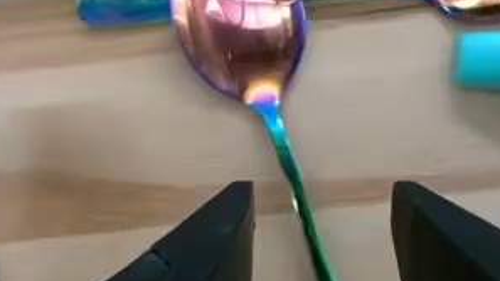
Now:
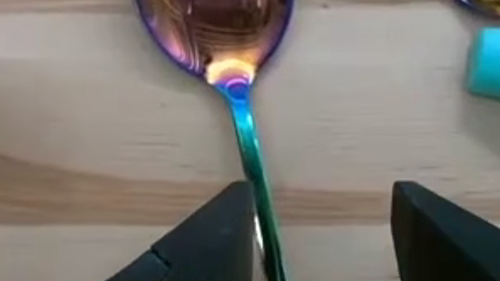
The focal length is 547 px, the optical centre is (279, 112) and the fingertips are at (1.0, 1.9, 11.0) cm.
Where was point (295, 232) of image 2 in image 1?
[330, 214]
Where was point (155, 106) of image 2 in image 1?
[206, 127]
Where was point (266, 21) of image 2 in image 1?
[286, 51]
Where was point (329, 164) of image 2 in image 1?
[350, 157]
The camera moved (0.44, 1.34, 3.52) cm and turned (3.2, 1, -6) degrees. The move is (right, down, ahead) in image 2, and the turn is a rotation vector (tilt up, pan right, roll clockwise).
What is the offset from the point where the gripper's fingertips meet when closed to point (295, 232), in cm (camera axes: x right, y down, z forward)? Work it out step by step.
Match in image 1: (330, 214)
Lens distortion: small
Corrected for the turn = (330, 214) rotated by (-3.2, -1, 6) degrees = (308, 250)
Shift in y = 250 − 232 = 18 px
Pixels from centre = 250 − 112 = 138 px
Depth = (focal length × move down − pixels from centre × move ahead) ÷ shift = (547 × 1.34 − 138 × 3.52) ÷ 18 = (732.98 − 485.76) ÷ 18 = 247.22 ÷ 18 = 13.7 cm
Right of the camera = (x − centre x) × depth ÷ focal length = (295 − 279) × 13.7 ÷ 547 = 0.4 cm
Down from the camera = (y − centre y) × depth ÷ focal length = (232 − 112) × 13.7 ÷ 547 = 3.0 cm
From the fingertips = (right, down, depth) − fingertips = (0.4, 3.0, 13.7) − (1.0, 1.9, 11.0) = (-0.6, 1.1, 2.7) cm
Between the fingers? no
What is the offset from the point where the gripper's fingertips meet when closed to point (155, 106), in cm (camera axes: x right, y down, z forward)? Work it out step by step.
Match in image 1: (206, 127)
Lens distortion: small
Corrected for the turn = (206, 127) rotated by (-3.2, -1, 6) degrees = (193, 149)
Shift in y = 149 − 106 = 43 px
Pixels from centre = 149 − 112 = 37 px
Depth = (focal length × move down − pixels from centre × move ahead) ÷ shift = (547 × 1.34 − 37 × 3.52) ÷ 43 = (732.98 − 130.24) ÷ 43 = 602.74 ÷ 43 = 14.0 cm
Right of the camera = (x − centre x) × depth ÷ focal length = (155 − 279) × 14.0 ÷ 547 = -3.2 cm
Down from the camera = (y − centre y) × depth ÷ focal length = (106 − 112) × 14.0 ÷ 547 = -0.2 cm
From the fingertips = (right, down, depth) − fingertips = (-3.2, -0.2, 14.0) − (1.0, 1.9, 11.0) = (-4.2, -2.1, 3.0) cm
Between the fingers? no
